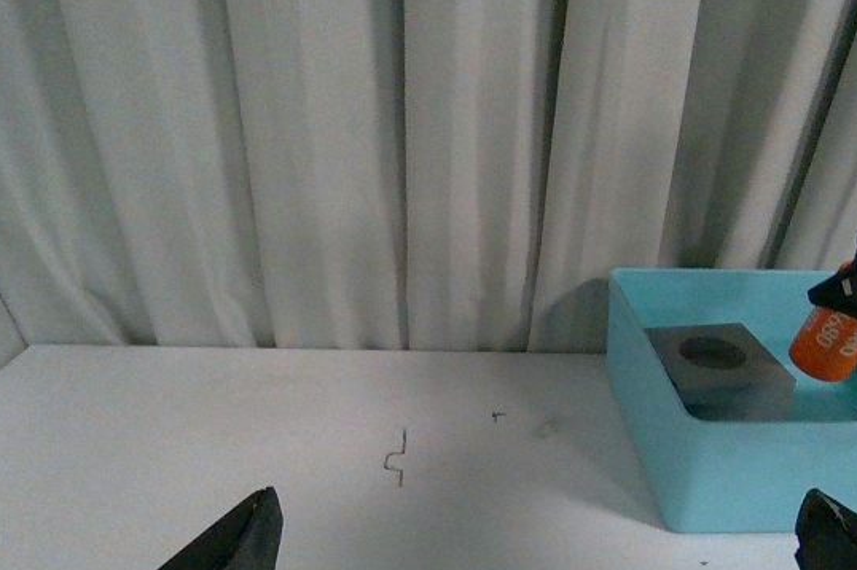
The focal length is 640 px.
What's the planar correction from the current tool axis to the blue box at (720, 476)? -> right by 15.4 centimeters and down by 19.8 centimeters
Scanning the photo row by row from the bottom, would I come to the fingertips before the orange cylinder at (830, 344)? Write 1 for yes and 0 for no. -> 1
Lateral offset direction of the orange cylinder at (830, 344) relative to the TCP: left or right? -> right
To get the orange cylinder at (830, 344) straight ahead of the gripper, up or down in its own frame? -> down
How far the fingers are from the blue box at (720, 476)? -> 34.7 centimeters
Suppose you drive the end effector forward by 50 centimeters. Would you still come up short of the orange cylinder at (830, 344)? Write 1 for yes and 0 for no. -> 0
